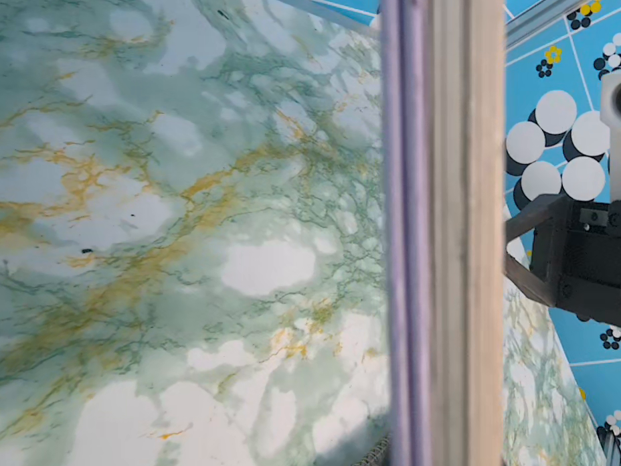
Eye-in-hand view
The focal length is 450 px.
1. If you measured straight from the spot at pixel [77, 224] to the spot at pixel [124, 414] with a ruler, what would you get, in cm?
~9.5 cm
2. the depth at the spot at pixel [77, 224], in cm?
~28.0 cm
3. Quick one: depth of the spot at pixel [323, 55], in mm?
~502 mm
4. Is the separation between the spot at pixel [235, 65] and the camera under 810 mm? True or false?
true
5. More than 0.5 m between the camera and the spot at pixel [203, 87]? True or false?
false
